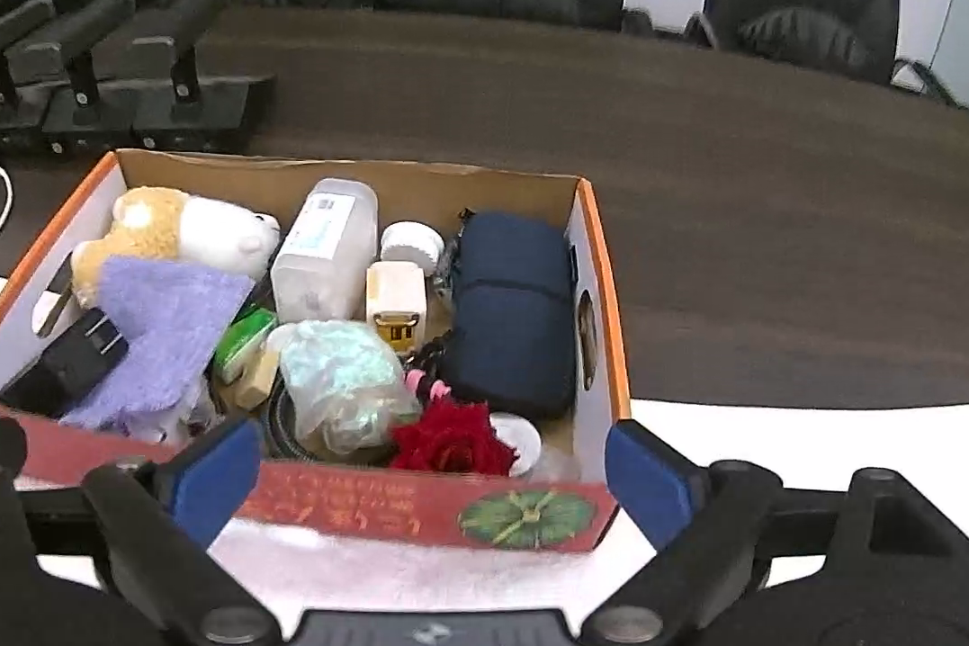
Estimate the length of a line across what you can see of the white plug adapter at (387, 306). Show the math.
Real size ~ 3.3 cm
Edge pixels: (365, 306), (426, 306)
Size in the image = 426 - 365 = 61 px
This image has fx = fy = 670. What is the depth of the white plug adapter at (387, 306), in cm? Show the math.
Distance from the camera = focal length * real size / size in the image = 670 * 3.3 / 61 = 36.2 cm
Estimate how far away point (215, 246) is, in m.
0.395
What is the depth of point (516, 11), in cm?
118.7
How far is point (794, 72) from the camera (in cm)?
75.2
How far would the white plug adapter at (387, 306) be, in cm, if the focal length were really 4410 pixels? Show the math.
Distance from the camera = focal length * real size / size in the image = 4410 * 3.3 / 61 = 238.6 cm
